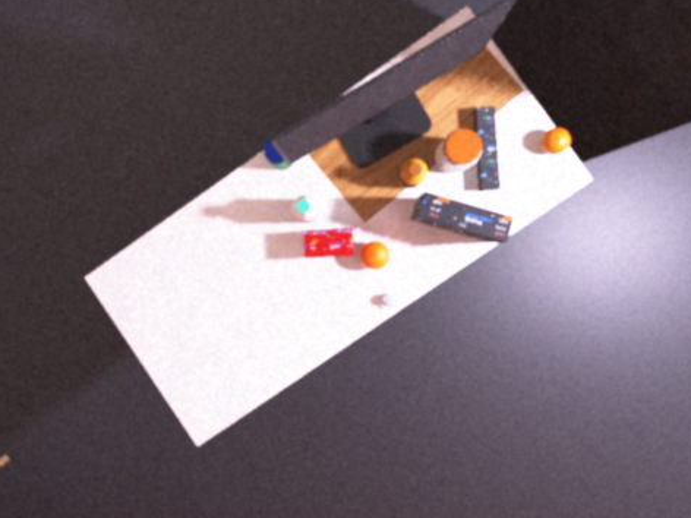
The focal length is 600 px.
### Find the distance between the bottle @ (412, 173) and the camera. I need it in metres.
1.40 meters

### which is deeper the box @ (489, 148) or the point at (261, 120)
the point at (261, 120)

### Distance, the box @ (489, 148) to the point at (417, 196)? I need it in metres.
0.21 meters

